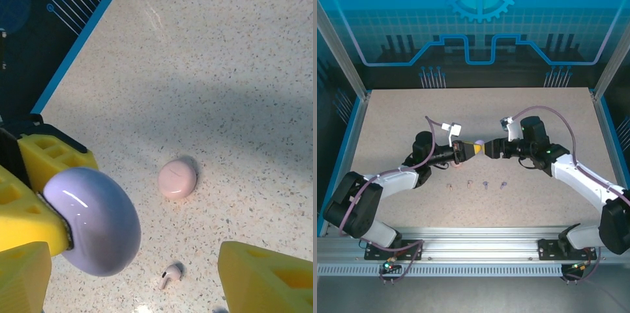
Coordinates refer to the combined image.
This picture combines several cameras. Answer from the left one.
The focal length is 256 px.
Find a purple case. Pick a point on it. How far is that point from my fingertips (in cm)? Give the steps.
Where the fingertips would meet: pixel (134, 254), depth ≈ 9.3 cm
Purple case: pixel (96, 218), depth ≈ 9.4 cm
Forward = object depth − fingertip depth = 9.4 − 9.3 = 0.1 cm
Right of the fingertips ≈ -1.4 cm
Down from the fingertips ≈ -1.3 cm
Total distance = √(forward² + right² + down²) = √(0.1² + (-1.4)² + (-1.3)²) = 1.9 cm
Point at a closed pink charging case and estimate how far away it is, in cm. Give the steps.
Location: (178, 177)
Edges: (171, 160), (183, 198)
Size in the image = √((183 − 171)² + (198 − 160)²) = 40 px
Physical size ≈ 4.8 cm
Distance = focal length × physical size / size in the image = 256 × 4.8 / 40 = 30.7 cm
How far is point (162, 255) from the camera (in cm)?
29.9
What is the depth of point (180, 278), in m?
0.28
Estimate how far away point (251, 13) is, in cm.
36.0
